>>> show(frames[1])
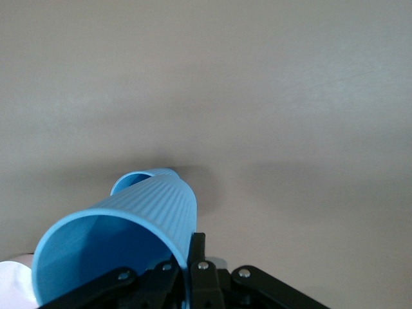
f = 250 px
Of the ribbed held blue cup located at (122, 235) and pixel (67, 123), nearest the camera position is the ribbed held blue cup located at (122, 235).
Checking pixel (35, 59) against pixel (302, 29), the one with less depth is pixel (302, 29).
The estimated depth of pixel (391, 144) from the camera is 36.2 centimetres.
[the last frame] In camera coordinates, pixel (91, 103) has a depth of 41.3 centimetres.
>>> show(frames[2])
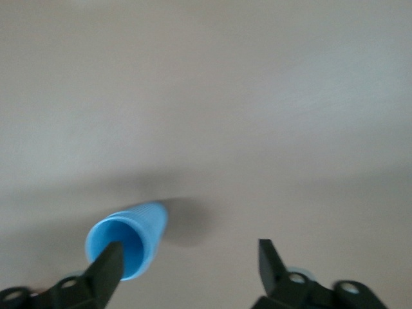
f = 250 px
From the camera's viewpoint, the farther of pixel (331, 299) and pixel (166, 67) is pixel (166, 67).
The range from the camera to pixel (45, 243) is 47.0 centimetres.
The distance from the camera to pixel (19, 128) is 45.3 centimetres.
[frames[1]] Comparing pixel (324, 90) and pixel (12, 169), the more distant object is pixel (12, 169).
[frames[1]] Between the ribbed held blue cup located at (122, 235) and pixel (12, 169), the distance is 38.7 centimetres.
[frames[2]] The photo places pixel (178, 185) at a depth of 42.9 centimetres.
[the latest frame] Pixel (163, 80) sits 41.5 centimetres from the camera.
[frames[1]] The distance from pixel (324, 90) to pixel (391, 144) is 12.6 centimetres.
